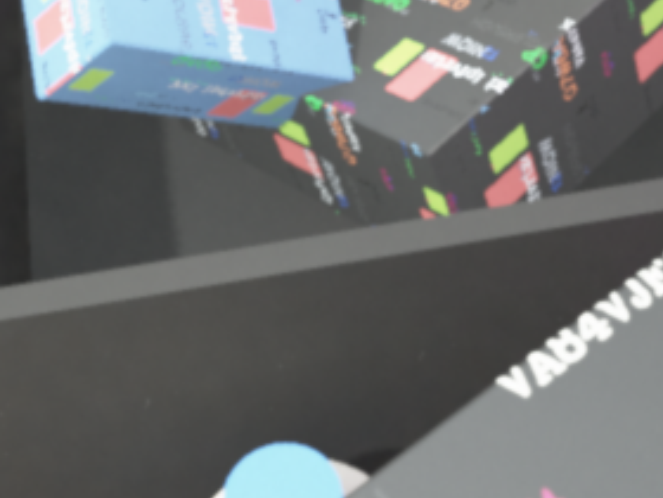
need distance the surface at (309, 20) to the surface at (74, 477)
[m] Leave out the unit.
0.163
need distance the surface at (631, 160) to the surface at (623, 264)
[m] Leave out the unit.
0.198
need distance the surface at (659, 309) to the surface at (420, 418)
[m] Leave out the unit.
0.257
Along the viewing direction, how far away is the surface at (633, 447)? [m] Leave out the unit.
0.211
